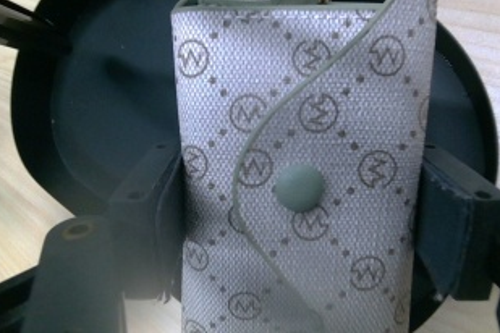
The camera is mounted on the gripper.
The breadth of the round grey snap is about 1 centimeter.
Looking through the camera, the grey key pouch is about 8 centimeters away.
